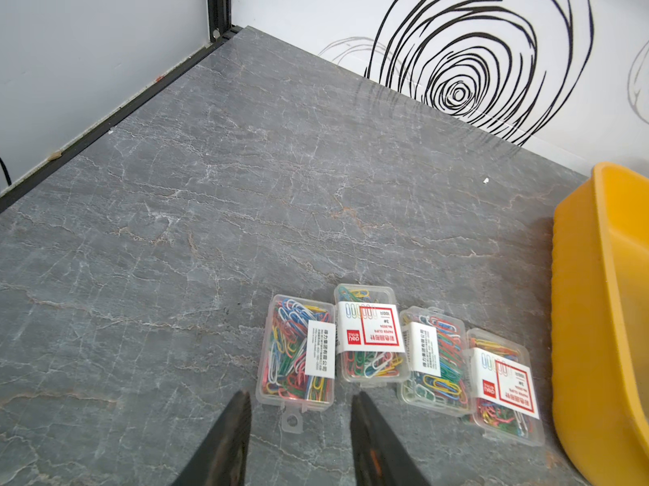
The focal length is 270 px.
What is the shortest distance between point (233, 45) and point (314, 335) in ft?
1.428

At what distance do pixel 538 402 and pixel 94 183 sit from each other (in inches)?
17.11

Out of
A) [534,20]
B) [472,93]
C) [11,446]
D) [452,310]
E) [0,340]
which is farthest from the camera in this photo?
[472,93]

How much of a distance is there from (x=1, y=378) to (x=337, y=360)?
0.218 metres

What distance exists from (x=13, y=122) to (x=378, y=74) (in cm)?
50.6

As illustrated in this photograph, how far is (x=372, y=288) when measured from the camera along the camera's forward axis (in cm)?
23.2

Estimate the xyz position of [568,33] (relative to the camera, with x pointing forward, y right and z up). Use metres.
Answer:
(0.415, 0.339, 0.276)

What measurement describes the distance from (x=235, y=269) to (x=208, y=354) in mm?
68

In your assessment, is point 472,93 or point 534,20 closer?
point 534,20

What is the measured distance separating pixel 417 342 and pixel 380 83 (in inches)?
17.79

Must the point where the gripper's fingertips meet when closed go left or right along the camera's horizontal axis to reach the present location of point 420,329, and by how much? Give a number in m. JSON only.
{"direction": "right", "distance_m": 0.082}

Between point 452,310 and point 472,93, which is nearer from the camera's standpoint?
point 452,310

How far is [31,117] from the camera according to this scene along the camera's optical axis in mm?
256

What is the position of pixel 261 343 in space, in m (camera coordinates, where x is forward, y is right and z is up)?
(0.206, -0.049, -0.073)

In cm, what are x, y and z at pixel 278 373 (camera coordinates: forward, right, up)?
(17.9, -3.1, -8.2)

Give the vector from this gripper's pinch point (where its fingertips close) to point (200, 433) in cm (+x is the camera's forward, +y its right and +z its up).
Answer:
(7.3, -7.2, -6.4)

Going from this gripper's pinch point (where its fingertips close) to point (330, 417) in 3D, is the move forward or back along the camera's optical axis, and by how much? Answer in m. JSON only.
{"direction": "forward", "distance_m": 0.100}

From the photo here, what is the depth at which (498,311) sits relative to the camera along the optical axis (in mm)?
289

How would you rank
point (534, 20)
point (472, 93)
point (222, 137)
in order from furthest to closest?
point (472, 93) > point (534, 20) > point (222, 137)

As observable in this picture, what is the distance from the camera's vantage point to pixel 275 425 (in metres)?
0.182

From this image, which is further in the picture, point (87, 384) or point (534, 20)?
point (534, 20)

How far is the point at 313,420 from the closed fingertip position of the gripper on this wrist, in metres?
0.116

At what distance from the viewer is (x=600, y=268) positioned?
0.860 ft

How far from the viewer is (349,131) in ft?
1.250

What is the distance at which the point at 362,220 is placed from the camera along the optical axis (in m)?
0.301

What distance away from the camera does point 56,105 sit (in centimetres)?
27.5

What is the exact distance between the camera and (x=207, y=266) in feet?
0.736
